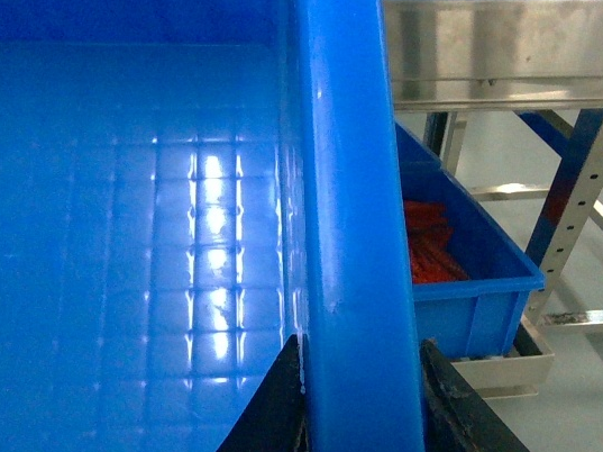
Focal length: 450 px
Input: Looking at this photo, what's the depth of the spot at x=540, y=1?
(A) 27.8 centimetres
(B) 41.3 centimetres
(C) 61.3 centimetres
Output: (B) 41.3 centimetres
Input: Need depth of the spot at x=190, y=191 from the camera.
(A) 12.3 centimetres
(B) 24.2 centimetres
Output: (B) 24.2 centimetres
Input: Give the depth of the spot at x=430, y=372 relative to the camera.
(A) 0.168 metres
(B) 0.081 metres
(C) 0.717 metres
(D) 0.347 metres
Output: (B) 0.081 metres
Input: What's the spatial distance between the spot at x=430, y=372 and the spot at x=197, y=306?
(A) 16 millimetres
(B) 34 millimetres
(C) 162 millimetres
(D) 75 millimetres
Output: (C) 162 millimetres
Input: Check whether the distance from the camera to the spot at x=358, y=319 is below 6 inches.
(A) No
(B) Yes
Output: (B) Yes
